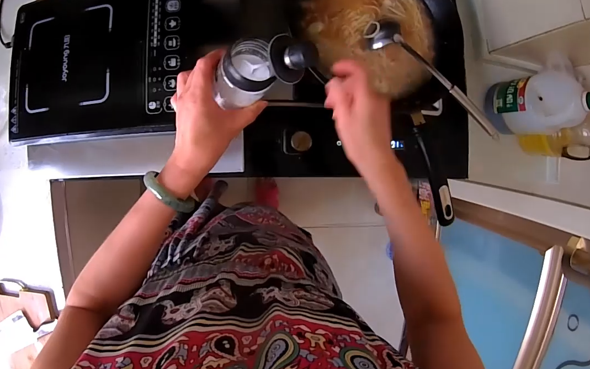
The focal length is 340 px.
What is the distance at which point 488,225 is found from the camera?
3.229 feet

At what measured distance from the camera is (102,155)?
0.518m

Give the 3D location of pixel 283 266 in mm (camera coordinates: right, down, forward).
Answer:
(-15, 110, 449)

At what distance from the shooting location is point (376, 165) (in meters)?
0.383

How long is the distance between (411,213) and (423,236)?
0.032 m

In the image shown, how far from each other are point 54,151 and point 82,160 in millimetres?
58

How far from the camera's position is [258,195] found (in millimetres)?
1369

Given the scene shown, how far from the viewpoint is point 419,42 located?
0.578 metres

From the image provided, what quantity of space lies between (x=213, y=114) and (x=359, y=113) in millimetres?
159

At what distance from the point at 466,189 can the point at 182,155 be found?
797mm

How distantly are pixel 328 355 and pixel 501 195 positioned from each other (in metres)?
0.828

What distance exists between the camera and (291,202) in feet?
5.238

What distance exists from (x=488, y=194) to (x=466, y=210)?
136 millimetres

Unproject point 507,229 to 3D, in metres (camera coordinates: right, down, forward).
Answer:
(0.701, 0.134, 0.947)

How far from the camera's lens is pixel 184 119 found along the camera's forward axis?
1.157 ft

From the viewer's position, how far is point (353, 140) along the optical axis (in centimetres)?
37.6

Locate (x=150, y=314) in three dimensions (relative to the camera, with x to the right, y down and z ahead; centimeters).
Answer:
(-13.0, 11.9, 27.4)

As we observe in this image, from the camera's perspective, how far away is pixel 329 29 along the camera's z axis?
1.826 feet
